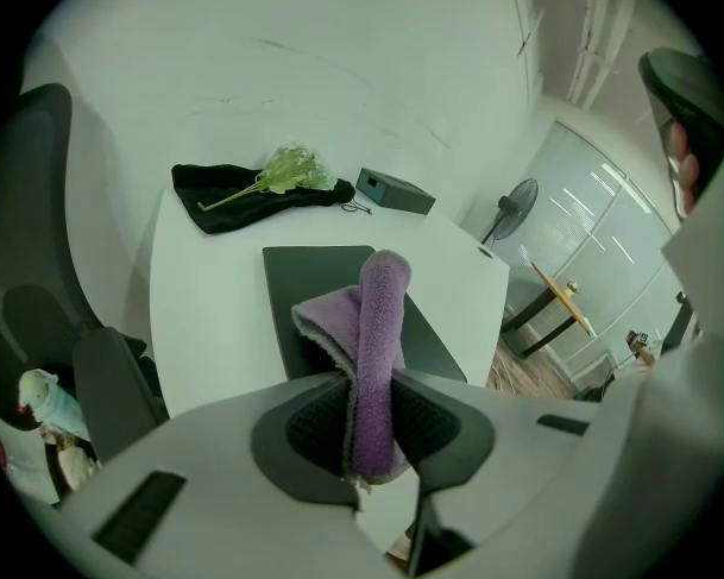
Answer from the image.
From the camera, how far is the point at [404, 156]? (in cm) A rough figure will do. 63 centimetres
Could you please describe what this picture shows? A gripper is holding a folded purple cloth above a white desk in an office-like room.
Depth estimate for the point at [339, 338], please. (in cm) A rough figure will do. 11 centimetres
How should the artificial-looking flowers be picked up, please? Gently, by the stem.
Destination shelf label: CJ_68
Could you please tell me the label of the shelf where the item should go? CJ_68
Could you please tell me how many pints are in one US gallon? There are eight US pints in one US gallon.
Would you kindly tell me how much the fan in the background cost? I'm sorry, but the fan's price can't be told from the photo.
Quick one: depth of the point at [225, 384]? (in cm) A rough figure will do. 10 centimetres
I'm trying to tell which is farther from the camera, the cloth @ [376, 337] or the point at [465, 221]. the point at [465, 221]
